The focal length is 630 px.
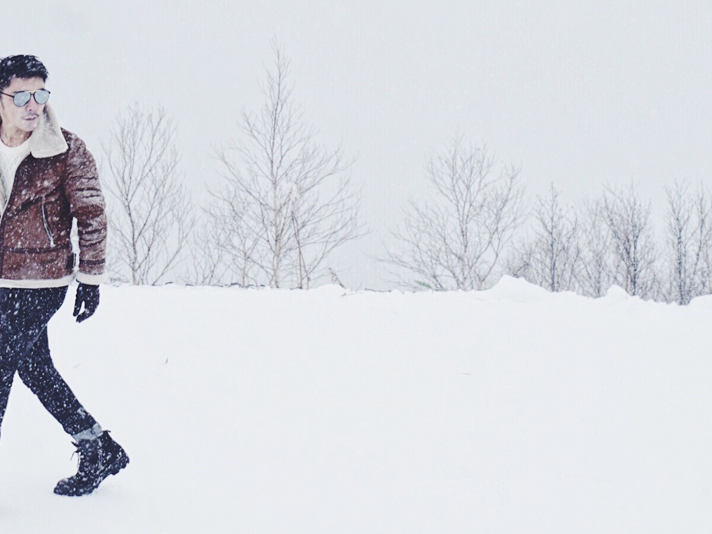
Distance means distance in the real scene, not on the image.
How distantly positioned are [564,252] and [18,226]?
3327cm

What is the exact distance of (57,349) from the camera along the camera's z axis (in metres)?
4.89

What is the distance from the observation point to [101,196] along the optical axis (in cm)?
254

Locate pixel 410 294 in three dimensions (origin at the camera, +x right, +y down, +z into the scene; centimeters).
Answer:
(56, 28, 641)

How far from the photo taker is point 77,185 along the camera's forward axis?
252 cm

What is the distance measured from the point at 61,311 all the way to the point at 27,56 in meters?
3.84

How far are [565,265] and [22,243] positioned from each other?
33363 millimetres

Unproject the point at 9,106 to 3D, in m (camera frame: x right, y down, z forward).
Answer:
(-1.37, -0.64, 2.48)

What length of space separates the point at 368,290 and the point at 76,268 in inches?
190

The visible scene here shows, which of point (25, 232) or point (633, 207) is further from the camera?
point (633, 207)

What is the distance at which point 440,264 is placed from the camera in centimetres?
2756

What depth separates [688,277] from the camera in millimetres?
32004

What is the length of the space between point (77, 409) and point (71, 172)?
962 millimetres

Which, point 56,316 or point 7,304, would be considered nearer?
point 7,304

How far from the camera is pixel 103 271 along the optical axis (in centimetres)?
257

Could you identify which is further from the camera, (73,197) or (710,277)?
(710,277)

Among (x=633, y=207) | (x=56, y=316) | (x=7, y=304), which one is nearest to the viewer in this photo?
(x=7, y=304)

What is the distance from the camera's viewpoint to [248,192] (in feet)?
66.8

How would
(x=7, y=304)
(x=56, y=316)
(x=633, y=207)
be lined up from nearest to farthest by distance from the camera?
(x=7, y=304), (x=56, y=316), (x=633, y=207)

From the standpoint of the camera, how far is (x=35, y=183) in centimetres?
246

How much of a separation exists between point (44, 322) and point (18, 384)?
205 centimetres

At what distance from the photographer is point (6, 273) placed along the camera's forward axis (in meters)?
2.41

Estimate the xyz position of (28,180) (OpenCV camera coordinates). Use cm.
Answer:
(-128, -34, 245)
